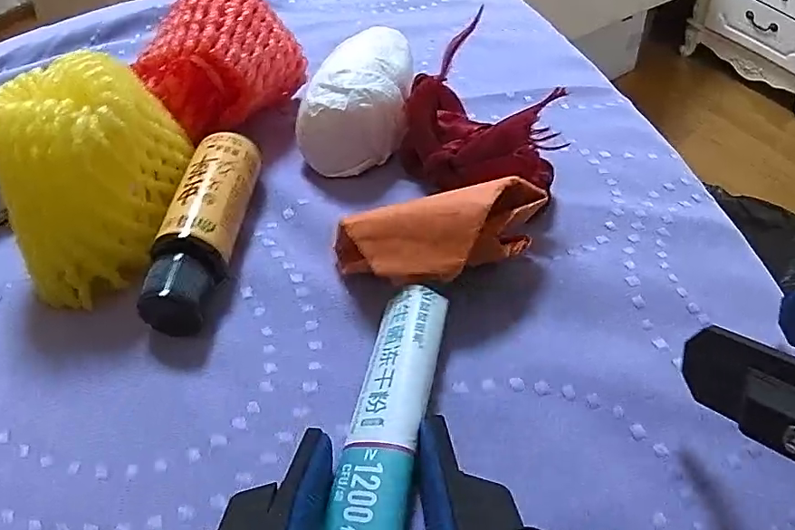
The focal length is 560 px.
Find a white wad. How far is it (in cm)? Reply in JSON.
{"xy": [358, 113], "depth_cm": 17.6}
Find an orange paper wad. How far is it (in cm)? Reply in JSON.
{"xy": [438, 236], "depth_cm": 14.3}
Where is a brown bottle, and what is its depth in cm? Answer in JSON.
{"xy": [203, 212], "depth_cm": 15.4}
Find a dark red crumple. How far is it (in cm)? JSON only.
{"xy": [474, 141], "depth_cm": 16.8}
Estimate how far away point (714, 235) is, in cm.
16.9
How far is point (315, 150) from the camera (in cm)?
18.8
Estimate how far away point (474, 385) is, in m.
0.138
